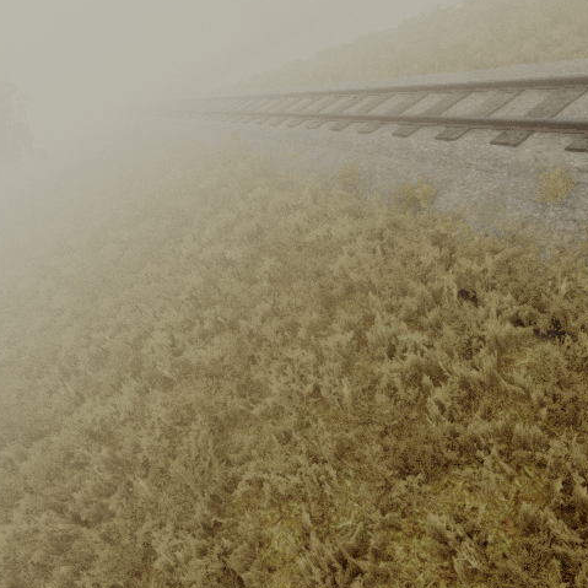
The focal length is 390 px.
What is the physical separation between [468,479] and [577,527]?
2.65 feet

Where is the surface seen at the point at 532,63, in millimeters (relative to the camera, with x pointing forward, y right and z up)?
(8791, 5600, 5442)

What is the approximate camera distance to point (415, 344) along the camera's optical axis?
15.6 feet

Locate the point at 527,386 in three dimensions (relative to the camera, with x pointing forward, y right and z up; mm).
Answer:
(3929, 2311, -896)

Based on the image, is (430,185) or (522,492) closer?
(522,492)

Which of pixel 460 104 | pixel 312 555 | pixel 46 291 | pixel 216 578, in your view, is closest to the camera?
pixel 312 555

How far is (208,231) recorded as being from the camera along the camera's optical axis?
8.89 metres

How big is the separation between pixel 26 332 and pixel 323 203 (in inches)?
289

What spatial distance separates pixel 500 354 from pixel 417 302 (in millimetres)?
1195

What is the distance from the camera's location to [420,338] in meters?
4.66

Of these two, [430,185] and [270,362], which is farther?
[430,185]

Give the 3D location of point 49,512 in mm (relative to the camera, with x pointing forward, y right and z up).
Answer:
(4905, -2899, -2572)

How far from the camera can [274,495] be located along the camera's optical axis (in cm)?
428

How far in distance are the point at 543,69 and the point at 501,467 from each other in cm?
873

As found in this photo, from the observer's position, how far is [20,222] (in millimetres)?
17838

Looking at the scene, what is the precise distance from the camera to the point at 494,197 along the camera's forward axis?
5678 millimetres

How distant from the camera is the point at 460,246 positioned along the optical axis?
5744 millimetres

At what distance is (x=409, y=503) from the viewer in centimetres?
378

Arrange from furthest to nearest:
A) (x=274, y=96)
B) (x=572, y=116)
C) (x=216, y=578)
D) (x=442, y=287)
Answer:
(x=274, y=96), (x=572, y=116), (x=442, y=287), (x=216, y=578)

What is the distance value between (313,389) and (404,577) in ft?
6.88

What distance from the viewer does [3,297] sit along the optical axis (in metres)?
11.6

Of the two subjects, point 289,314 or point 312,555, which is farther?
point 289,314
